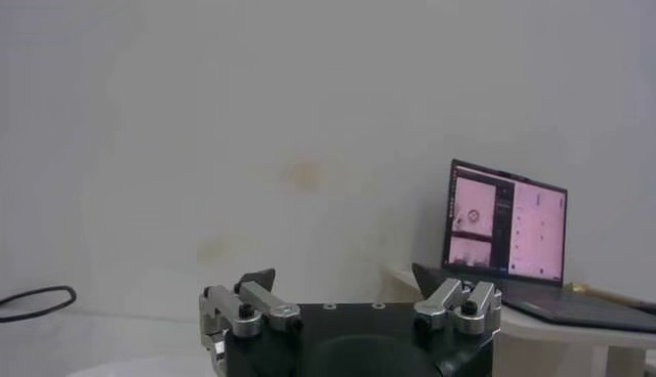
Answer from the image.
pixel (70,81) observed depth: 612 mm.
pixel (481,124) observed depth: 851 mm.
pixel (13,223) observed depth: 571 mm.
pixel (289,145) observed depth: 707 mm.
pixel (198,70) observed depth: 659 mm.
